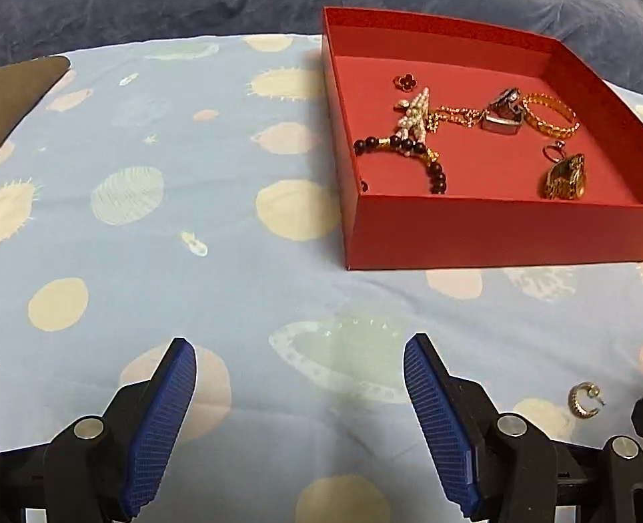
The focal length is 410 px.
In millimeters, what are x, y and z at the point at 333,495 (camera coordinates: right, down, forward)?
(5, 86, 135)

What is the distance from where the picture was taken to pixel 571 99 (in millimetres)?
319

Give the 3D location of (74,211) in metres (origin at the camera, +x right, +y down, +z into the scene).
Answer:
(-0.147, -0.029, 0.214)

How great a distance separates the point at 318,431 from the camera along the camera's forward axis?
151 millimetres

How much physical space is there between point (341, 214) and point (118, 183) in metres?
0.137

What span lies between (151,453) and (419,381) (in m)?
0.071

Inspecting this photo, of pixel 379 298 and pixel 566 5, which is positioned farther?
pixel 566 5

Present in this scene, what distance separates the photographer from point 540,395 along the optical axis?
0.161 meters

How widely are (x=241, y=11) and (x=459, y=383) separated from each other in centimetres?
82.0

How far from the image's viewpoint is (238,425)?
150mm

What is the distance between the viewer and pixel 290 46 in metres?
0.357

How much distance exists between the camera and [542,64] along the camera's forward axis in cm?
34.3

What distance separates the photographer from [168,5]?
675mm

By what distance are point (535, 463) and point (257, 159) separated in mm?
224

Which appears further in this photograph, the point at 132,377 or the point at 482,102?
the point at 482,102

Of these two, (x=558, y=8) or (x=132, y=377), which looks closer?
(x=132, y=377)

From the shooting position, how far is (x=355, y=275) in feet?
0.649

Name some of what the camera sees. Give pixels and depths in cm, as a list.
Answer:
- red tray (520,235): 18.5 cm
- planet-print cloth (140,262): 19.5 cm
